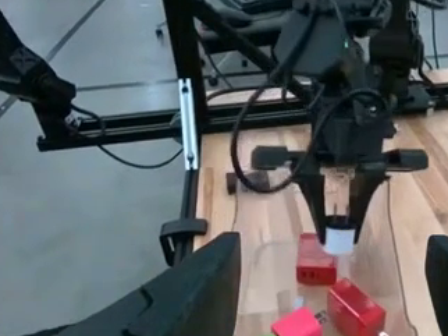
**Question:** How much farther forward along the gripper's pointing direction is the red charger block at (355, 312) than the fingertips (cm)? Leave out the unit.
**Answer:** 25.8

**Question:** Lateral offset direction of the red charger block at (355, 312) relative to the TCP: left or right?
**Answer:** right

